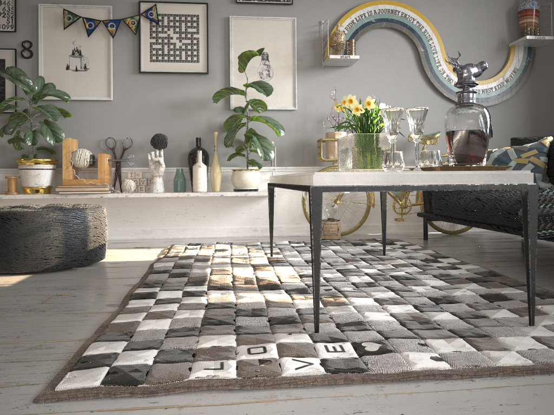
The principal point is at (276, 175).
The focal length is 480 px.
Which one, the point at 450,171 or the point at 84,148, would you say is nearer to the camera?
the point at 450,171

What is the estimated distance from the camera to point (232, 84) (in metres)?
4.10

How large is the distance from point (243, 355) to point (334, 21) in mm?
3544

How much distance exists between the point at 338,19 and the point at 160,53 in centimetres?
157

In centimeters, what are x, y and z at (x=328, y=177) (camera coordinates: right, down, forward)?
(15, 1, 145)

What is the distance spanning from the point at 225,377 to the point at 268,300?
701 millimetres

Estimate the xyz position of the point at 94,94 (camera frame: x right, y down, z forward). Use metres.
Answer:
(-1.51, -0.67, 3.98)

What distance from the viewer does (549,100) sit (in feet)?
14.6

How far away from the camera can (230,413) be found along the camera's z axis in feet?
3.28

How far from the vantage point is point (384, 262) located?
2.69m

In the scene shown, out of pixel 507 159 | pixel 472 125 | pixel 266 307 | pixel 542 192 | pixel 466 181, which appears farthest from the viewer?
pixel 507 159

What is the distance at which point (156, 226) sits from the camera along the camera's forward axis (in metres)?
4.04

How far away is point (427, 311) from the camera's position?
1695 millimetres

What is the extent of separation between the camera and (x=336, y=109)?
2.25 metres

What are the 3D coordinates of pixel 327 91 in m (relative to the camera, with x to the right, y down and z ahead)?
(0.44, -0.73, 4.21)

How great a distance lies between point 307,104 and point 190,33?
117cm

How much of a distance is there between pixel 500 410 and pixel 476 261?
6.32 feet

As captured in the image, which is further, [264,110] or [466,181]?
[264,110]

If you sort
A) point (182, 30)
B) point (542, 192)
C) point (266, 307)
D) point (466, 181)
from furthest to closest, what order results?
1. point (182, 30)
2. point (542, 192)
3. point (266, 307)
4. point (466, 181)

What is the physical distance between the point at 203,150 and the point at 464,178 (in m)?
2.72

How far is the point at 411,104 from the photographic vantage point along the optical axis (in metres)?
4.30

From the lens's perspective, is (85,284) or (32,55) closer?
(85,284)

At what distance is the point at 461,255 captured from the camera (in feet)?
9.78
